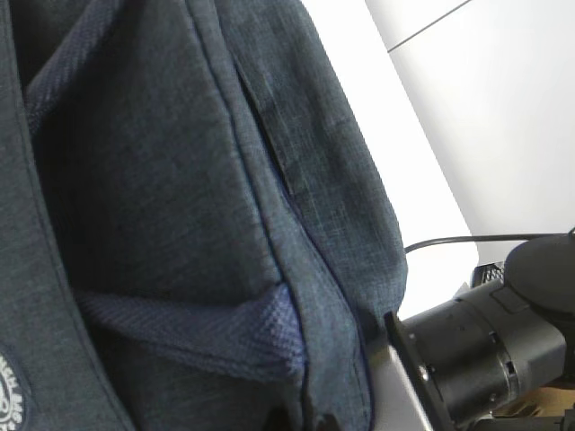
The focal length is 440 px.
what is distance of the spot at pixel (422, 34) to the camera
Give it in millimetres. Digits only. 737
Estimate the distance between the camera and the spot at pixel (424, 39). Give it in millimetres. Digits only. 738
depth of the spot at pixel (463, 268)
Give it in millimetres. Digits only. 680
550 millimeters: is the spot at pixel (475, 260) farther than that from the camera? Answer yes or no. yes
